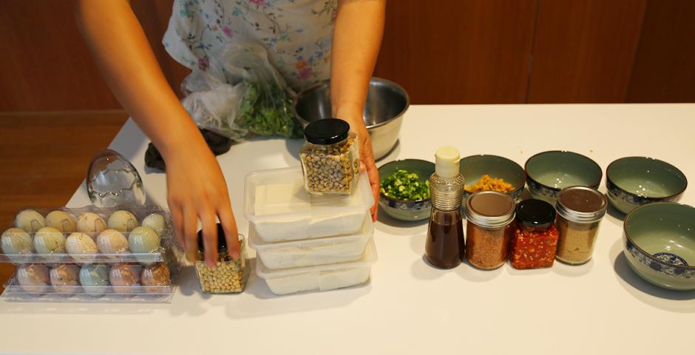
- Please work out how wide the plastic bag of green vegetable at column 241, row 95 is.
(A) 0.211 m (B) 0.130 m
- A
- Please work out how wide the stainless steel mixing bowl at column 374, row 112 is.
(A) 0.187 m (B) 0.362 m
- A
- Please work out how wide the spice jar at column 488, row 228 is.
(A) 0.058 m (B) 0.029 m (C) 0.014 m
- A
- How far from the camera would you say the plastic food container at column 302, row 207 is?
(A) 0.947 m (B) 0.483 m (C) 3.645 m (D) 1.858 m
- A
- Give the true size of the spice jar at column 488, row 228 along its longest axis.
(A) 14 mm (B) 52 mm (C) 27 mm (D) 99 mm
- D
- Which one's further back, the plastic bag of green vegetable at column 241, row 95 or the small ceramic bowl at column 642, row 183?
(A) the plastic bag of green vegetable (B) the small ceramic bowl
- A
